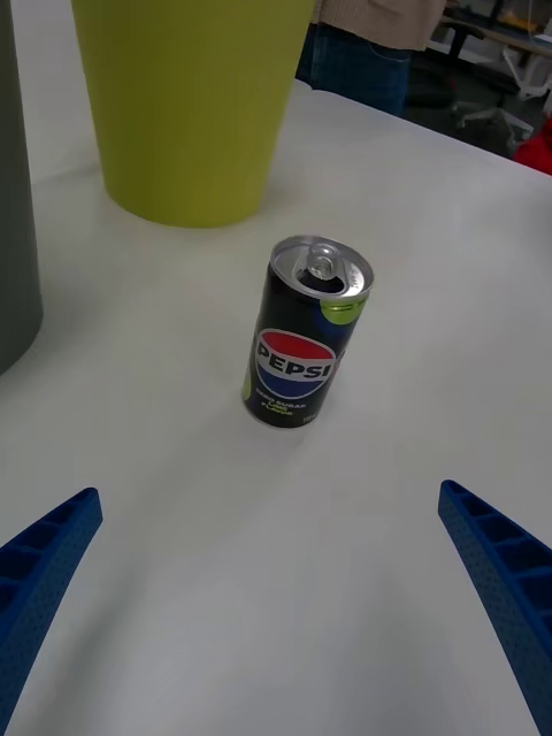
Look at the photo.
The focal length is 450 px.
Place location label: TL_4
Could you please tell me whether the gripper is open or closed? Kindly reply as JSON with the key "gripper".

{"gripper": "open"}

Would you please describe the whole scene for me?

An opened black Pepsi can stands on a white tabletop, with a large yellow-green container behind it and a dark grey object at the left edge. Two blue gripper fingers reach in from the lower corners. In the background, a person in a beige top and jeans is partly visible, along with some office furniture.

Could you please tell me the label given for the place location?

The label is TL_4.

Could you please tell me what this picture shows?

A dark Pepsi can stands on a white table between the blue fingers of a gripper, with a yellow-green container behind it.

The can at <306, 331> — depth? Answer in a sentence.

That's 8.6 inches.

